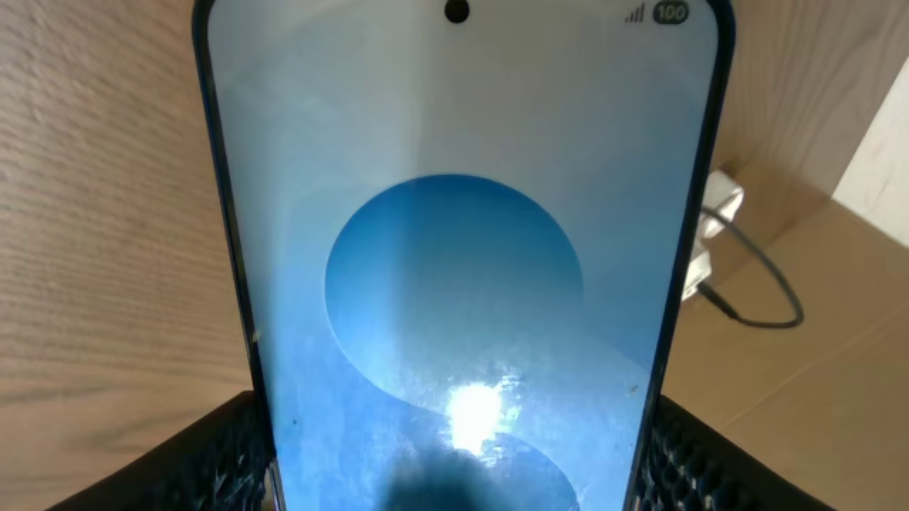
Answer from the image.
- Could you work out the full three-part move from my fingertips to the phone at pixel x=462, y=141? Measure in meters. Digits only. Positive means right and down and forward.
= [0.002, -0.057, 0.001]
